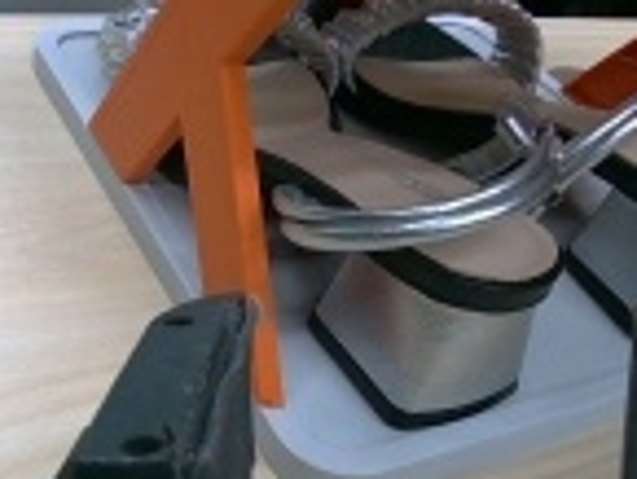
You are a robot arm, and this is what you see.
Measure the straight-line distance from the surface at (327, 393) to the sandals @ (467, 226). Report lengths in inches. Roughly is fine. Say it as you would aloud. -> three inches
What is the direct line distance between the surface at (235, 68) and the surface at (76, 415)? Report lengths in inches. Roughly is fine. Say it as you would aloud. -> four inches
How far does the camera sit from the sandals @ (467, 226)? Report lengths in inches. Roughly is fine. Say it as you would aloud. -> eight inches
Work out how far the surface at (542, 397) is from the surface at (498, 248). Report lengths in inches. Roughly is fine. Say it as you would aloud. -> two inches
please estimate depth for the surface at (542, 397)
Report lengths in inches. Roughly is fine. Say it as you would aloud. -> eleven inches
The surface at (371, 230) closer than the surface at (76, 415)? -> yes
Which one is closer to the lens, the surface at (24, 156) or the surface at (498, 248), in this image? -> the surface at (498, 248)
